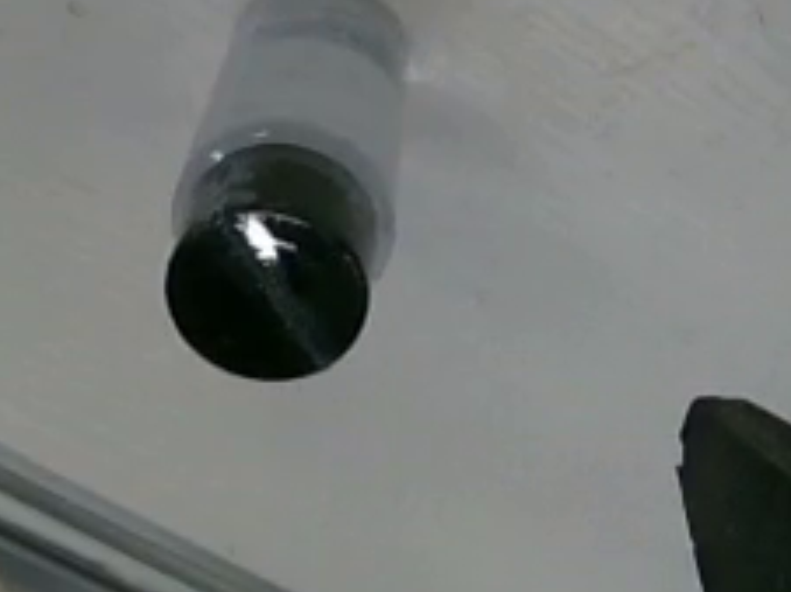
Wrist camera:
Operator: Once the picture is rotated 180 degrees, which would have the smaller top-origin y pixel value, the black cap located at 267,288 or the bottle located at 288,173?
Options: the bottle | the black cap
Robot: the black cap
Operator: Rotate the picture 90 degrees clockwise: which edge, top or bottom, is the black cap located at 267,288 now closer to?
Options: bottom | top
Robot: top
